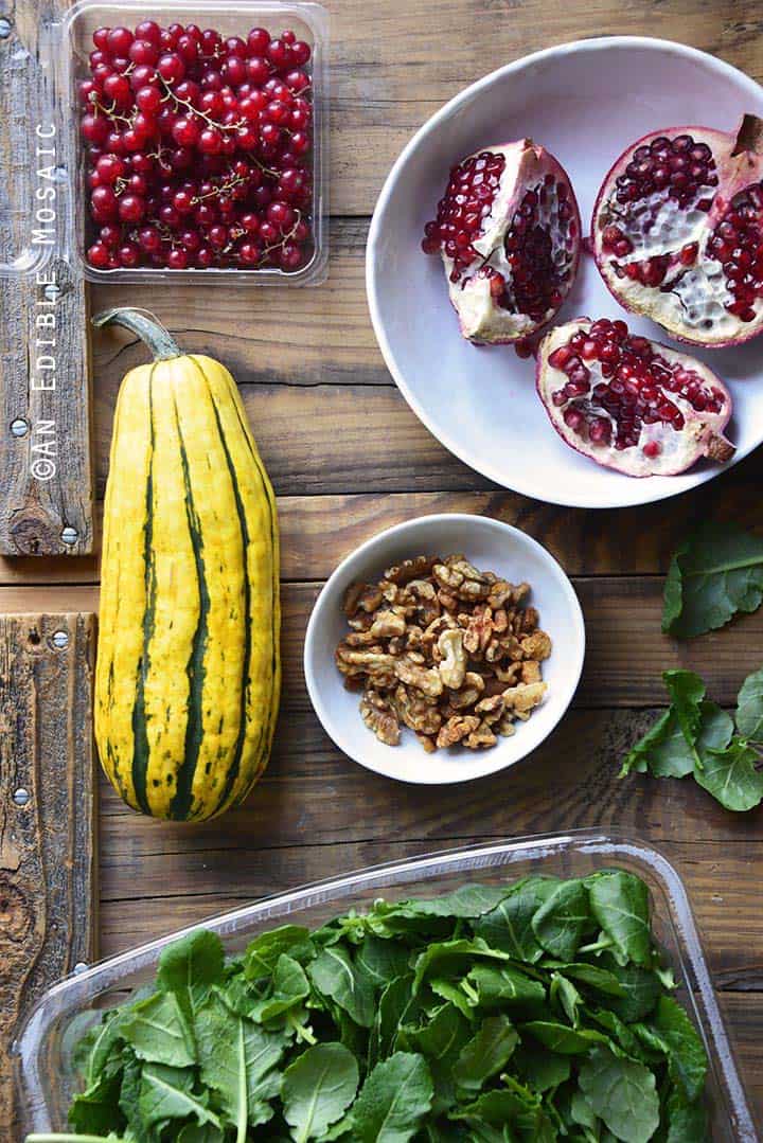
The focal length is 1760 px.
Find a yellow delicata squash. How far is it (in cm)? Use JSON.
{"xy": [187, 590], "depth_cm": 70.2}
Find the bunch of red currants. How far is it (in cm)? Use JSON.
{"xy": [198, 149], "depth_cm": 72.2}
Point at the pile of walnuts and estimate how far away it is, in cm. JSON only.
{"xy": [442, 654], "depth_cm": 74.4}
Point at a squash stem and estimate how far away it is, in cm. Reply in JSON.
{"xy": [142, 329], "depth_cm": 72.4}
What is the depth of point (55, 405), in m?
0.739
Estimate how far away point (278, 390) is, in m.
0.758
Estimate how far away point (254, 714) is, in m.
0.719
